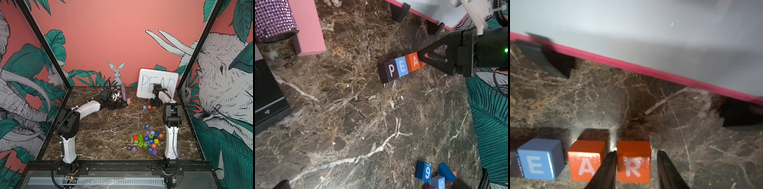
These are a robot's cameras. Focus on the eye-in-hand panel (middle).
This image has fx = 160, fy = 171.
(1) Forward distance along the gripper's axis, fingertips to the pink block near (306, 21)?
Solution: Approx. 0.12 meters.
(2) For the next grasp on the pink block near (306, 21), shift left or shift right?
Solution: Left!
